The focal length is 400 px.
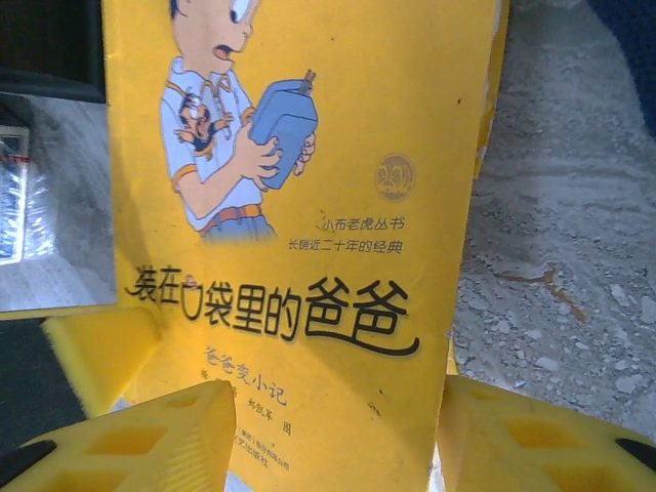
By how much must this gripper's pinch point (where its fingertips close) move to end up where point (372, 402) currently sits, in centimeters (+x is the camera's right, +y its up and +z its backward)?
(1.0, -0.4, -0.7)

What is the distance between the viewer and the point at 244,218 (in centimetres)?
12.0

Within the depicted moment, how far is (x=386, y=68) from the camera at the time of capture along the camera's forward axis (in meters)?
0.090

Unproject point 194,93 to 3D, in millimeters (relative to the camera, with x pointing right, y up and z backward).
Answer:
(-43, 49, -128)

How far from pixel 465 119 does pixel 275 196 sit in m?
0.054

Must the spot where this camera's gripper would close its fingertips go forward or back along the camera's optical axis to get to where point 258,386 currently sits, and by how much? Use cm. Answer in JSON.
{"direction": "forward", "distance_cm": 3.1}

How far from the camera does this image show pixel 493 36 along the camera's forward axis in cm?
7.8

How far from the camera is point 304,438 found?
0.115 meters

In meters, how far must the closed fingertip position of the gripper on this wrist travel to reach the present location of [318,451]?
0.030

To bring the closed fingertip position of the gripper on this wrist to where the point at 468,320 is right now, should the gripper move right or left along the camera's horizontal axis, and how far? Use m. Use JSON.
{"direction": "right", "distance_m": 0.035}

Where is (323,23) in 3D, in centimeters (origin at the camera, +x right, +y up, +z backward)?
(-0.1, 5.5, -9.7)

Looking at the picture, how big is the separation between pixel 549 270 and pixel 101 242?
0.194 meters

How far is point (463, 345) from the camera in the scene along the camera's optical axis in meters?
0.105

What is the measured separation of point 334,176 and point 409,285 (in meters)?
0.033

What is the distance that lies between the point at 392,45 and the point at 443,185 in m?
0.033

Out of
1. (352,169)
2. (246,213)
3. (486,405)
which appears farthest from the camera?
(246,213)

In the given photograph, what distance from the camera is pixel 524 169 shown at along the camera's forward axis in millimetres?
91

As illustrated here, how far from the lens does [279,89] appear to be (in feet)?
0.352

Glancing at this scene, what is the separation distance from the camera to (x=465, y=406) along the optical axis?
2.95 inches

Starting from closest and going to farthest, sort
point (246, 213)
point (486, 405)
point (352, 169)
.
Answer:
point (486, 405)
point (352, 169)
point (246, 213)

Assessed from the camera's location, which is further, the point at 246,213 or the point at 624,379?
the point at 246,213

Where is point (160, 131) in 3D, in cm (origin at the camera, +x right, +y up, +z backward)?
(-5.9, 4.0, -14.0)

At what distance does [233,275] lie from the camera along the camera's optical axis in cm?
12.6

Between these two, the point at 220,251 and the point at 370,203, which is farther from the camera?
the point at 220,251

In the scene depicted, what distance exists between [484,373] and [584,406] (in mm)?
23

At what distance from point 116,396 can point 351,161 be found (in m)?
0.103
